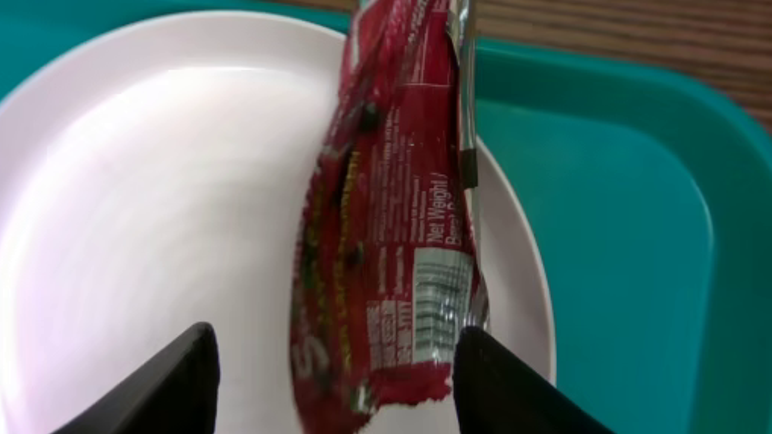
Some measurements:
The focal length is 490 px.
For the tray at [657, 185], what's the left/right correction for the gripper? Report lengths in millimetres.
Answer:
I'd say 97 millimetres to the right.
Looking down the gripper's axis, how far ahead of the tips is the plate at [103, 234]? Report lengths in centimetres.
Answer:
6.3 centimetres forward.
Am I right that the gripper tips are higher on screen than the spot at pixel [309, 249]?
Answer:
No.
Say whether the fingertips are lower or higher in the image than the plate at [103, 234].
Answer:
In the image, the fingertips appear lower than the plate at [103, 234].
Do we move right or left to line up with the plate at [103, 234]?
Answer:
It's left for the plate at [103, 234].
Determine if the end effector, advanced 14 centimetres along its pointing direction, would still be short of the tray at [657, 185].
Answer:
No
